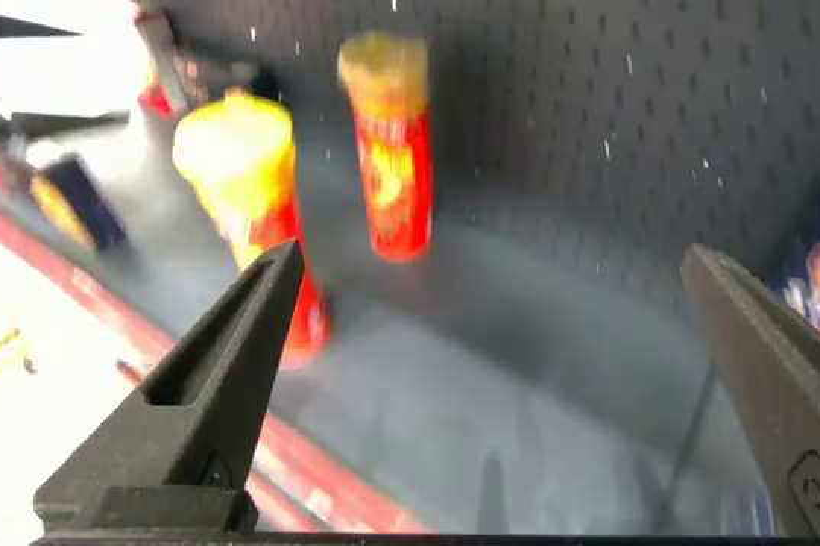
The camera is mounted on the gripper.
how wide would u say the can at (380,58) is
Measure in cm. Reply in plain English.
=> The estimated width of the can at (380,58) is 6.6 centimeters.
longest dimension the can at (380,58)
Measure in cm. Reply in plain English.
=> The longest measurement of the can at (380,58) is around 22.5 centimeters.
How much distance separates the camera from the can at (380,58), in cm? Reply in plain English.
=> The estimated depth of the can at (380,58) from the camera is 41.1 centimeters.
